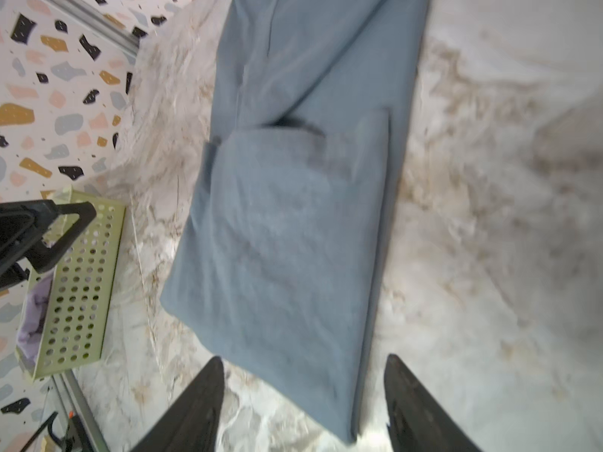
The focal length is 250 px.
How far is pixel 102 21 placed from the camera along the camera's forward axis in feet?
1.89

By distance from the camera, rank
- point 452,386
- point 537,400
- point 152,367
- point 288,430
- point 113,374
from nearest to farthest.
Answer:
point 537,400
point 452,386
point 288,430
point 152,367
point 113,374

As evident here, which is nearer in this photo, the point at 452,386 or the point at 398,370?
the point at 398,370

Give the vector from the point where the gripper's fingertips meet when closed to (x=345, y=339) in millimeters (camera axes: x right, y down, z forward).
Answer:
(30, 23, 79)

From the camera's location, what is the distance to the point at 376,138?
0.622ft

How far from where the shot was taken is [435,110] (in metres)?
0.17

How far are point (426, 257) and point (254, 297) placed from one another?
5.54 inches

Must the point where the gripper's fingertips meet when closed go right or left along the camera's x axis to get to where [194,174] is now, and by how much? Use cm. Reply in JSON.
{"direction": "left", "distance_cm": 15.0}

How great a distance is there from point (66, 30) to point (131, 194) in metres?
0.40

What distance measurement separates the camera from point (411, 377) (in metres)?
0.08

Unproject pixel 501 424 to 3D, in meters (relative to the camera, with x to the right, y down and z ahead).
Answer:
(0.103, 0.095, 0.130)

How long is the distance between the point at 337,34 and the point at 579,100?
0.605ft

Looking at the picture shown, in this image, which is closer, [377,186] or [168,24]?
[377,186]

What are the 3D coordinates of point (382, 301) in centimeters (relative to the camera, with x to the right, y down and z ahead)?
(5.7, 4.9, 17.7)

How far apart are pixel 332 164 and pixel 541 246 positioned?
0.440ft

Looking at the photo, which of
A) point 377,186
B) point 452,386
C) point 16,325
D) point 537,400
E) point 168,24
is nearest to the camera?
point 537,400

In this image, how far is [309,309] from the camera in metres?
0.19

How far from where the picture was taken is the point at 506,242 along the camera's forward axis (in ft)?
0.46

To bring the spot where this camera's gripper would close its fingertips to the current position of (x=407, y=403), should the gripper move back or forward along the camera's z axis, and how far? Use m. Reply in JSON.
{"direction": "back", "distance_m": 0.021}

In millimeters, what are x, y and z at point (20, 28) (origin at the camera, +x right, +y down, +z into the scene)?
(-556, -367, 504)

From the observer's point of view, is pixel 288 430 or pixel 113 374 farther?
pixel 113 374

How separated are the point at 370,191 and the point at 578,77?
121 mm

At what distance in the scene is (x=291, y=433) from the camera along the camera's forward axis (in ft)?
0.67

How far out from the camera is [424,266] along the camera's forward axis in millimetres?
163

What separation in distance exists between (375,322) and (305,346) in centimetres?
5.4

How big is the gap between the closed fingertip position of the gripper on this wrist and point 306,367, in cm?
10.5

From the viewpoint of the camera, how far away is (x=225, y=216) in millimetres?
270
